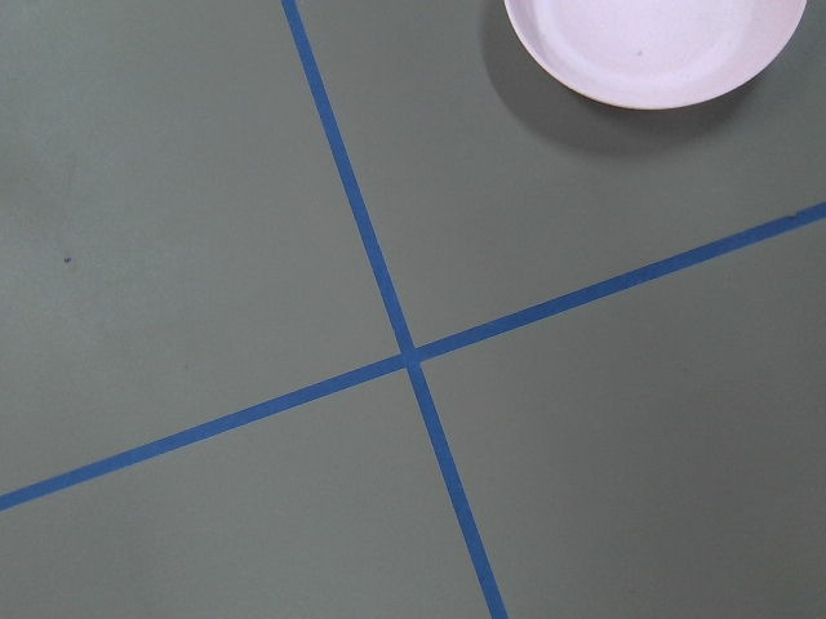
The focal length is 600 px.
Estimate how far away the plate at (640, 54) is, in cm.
38.8
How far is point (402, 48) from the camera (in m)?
0.433
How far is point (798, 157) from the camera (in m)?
0.396
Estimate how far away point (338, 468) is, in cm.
40.1
